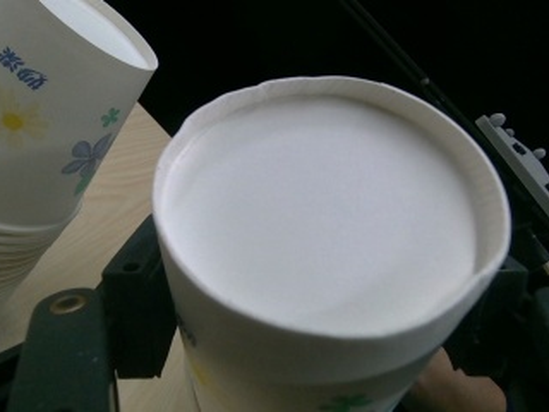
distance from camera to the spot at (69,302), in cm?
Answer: Depth: 6.6 cm.
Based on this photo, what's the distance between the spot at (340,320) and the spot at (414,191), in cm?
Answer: I get 3.0 cm.
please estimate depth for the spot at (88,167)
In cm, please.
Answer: Around 14.8 cm.
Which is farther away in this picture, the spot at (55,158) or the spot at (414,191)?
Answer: That would be the spot at (55,158).
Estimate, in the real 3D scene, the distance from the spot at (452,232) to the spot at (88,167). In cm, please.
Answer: The distance is about 13.6 cm.
